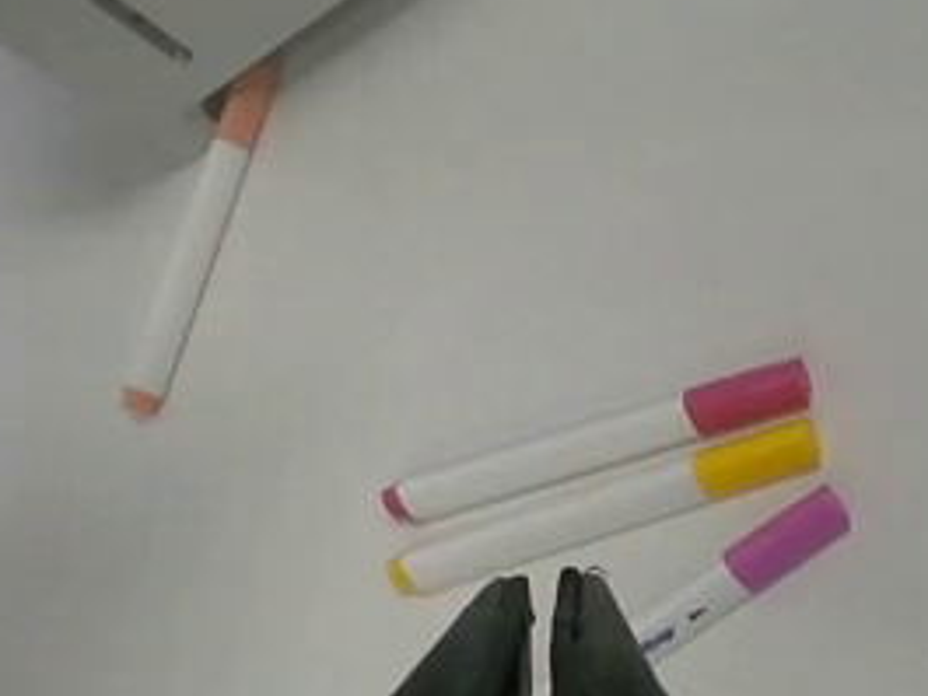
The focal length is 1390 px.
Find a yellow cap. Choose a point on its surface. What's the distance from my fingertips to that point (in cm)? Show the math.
Where the fingertips would meet: at (543, 609), depth ≈ 14.9 cm
Yellow cap: at (782, 452), depth ≈ 33.2 cm
Forward = object depth − fingertip depth = 33.2 − 14.9 = 18.3 cm
Right of the fingertips ≈ 5.1 cm
Down from the fingertips ≈ -1.4 cm
Distance = √(forward² + right² + down²) = √(18.3² + 5.1² + (-1.4)²) = 19.0 cm
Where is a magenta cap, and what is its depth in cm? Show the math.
Location: (789, 540)
Opposite edges: (736, 575), (841, 505)
Size in the image = √((841 − 736)² + (575 − 505)²) = 126 px
Actual size ≈ 3.0 cm
Distance = focal length × actual size ÷ size in the image = 1390 × 3.0 ÷ 126 = 33.1 cm
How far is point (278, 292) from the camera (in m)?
0.430
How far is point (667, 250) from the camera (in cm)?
37.1
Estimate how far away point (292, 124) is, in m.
0.448
